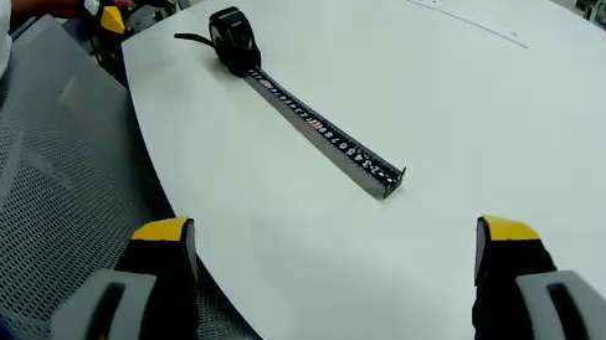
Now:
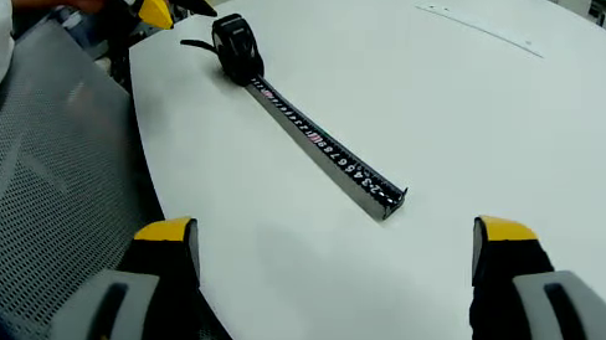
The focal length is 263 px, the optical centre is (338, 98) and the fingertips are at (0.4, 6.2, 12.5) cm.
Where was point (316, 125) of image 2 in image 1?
[315, 112]
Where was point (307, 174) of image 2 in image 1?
[308, 160]
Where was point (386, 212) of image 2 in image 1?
[387, 191]
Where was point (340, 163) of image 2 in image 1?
[341, 147]
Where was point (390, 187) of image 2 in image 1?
[389, 168]
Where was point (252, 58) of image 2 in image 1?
[250, 50]
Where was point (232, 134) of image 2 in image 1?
[234, 124]
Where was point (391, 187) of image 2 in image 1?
[390, 168]
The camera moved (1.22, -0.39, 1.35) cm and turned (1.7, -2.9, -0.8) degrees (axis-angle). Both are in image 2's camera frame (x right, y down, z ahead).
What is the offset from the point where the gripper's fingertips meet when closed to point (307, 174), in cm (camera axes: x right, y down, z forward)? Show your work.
Match in image 1: (308, 160)
Lens distortion: too large to triangulate
Estimated depth ≈ 22.8 cm
Right of the camera ≈ -2.8 cm
Down from the camera ≈ 6.8 cm
Offset = (right, down, depth) - fingertips = (-2.8, 6.8, 22.8) - (0.4, 6.2, 12.5) = (-3.2, 0.6, 10.3) cm
Would closing now pinch that exact spot? no
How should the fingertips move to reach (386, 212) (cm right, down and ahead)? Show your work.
Match in image 1: (387, 191)
Lens distortion: too large to triangulate
Estimated depth ≈ 18.4 cm
Right of the camera ≈ 3.7 cm
Down from the camera ≈ 8.7 cm
Offset = (right, down, depth) - fingertips = (3.7, 8.7, 18.4) - (0.4, 6.2, 12.5) = (3.3, 2.5, 5.9) cm
Would closing now pinch that exact spot? no
